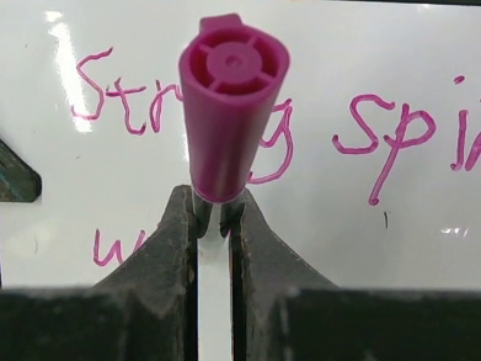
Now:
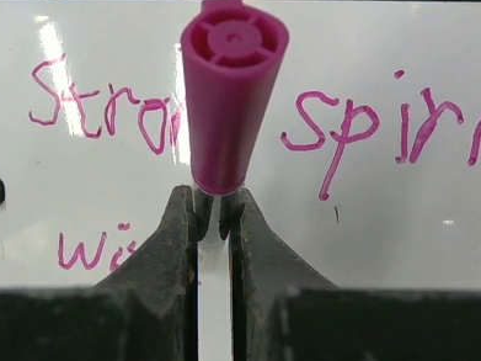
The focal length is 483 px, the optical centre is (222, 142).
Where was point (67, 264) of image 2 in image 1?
[102, 261]
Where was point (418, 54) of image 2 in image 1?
[480, 60]
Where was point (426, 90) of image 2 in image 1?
out of view
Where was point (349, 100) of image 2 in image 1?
[406, 104]
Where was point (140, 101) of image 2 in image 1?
hidden
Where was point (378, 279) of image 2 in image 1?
[425, 286]
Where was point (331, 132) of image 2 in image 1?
[385, 136]
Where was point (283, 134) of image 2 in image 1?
[335, 137]
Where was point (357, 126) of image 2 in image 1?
[412, 131]
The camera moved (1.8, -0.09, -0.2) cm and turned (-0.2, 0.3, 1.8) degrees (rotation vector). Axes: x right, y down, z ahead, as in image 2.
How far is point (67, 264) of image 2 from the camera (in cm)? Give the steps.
In image 1: (102, 261)
Lens distortion: small
Without the rotation = (102, 261) rotated by (0.2, -0.3, -1.8) degrees = (103, 263)
Parallax in x = 103 - 67 = 36 px
Pixels from centre = 103 - 222 = -119 px
Depth = (focal length * move right - pixels from centre * move ahead) / parallax = (483 * 1.8 - (-119) * (-0.2)) / 36 = (869.4 - 23.8) / 36 = 845.6 / 36 = 23.5 cm
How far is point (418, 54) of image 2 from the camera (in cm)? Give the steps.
In image 1: (480, 60)
Lens distortion: small
Without the rotation = (480, 60) rotated by (0.2, -0.3, -1.8) degrees = (474, 50)
Parallax in x = 474 - 418 = 56 px
Pixels from centre = 474 - 222 = 252 px
Depth = (focal length * move right - pixels from centre * move ahead) / parallax = (483 * 1.8 - 252 * (-0.2)) / 56 = (869.4 - (-50.4)) / 56 = 919.8 / 56 = 16.4 cm
